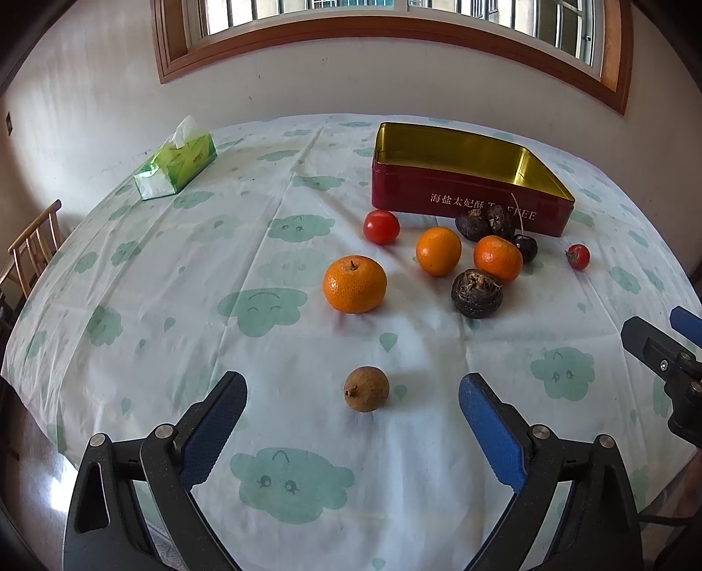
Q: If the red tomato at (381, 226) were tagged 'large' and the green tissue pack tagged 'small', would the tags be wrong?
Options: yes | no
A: yes
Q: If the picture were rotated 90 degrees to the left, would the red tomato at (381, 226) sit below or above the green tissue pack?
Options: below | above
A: above
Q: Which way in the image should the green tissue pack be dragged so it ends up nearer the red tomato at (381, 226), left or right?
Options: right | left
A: right
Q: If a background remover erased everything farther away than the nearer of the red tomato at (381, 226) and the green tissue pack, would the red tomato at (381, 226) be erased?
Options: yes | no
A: no
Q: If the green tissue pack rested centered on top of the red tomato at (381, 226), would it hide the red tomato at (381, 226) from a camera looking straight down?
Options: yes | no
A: yes
